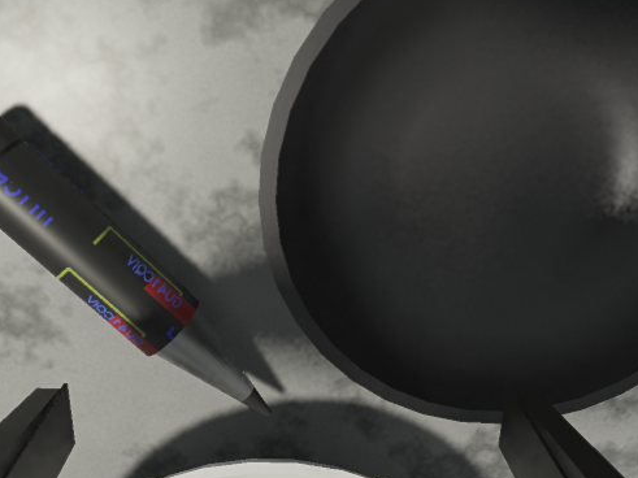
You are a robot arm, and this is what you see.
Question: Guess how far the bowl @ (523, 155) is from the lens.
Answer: It's about 128 mm away.

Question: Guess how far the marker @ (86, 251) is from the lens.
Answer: It's about 116 mm away.

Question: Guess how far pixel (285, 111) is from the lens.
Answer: It's about 97 mm away.

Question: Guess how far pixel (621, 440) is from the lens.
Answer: It's about 161 mm away.

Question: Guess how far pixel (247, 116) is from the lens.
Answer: It's about 125 mm away.

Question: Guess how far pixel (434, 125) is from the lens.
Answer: It's about 124 mm away.

